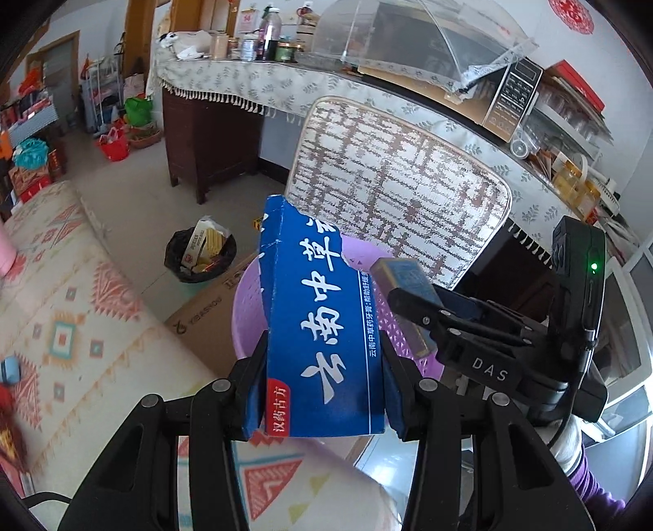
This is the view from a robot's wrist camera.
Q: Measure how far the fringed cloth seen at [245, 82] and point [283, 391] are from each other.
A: 102.0 cm
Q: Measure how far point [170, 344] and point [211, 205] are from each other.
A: 143.2 cm
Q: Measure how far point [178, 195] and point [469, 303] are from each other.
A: 173.7 cm
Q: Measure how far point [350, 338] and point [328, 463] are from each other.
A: 14.1 cm
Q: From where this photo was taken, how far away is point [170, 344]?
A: 18.8 cm
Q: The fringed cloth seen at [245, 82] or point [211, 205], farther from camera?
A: Point [211, 205]
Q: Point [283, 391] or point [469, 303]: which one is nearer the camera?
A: Point [283, 391]
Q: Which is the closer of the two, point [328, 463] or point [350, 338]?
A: Point [350, 338]
